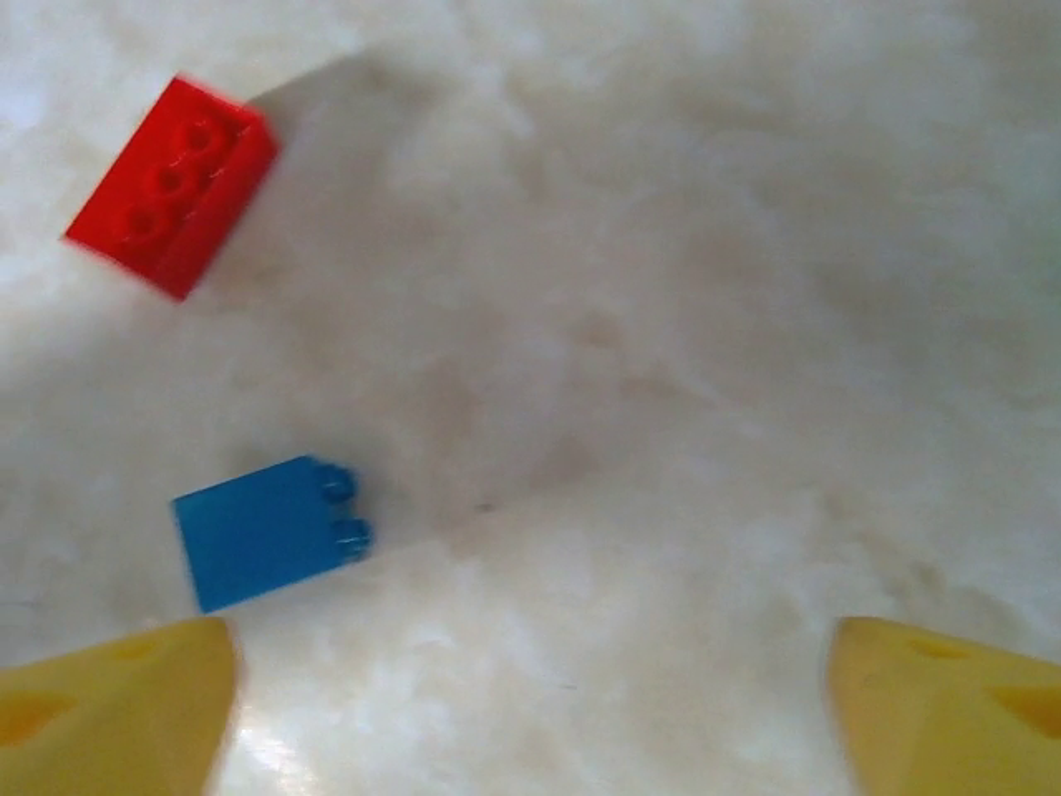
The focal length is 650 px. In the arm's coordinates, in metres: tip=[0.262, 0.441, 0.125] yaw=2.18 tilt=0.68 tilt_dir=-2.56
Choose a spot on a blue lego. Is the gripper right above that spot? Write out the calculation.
Blue lego: at (274, 526)
Going straight down, the gripper lands at: (523, 600)
Gap right in the image ~ -0.066 m
Gap up in the image ~ 0.021 m
Image right, in the arm's axes = (cos(yaw), sin(yaw)) = (cos(2.18), sin(2.18)) = (-0.572, 0.820)
Image up, in the arm's axes = (-sin(yaw), cos(yaw)) = (-0.820, -0.572)
Move = gap right * image right + gap up * image up = -0.066 * (-0.572, 0.820) + 0.021 * (-0.820, -0.572) = (0.021, -0.066) m
Target = tip + move = (0.262, 0.441) + (0.021, -0.066) = (0.283, 0.375) m
Distance to move = sqrt(0.021**2 + (-0.066)**2) = 0.069 m
Lined up (within 0.02 m)? 0.069 >= 0.02, so no
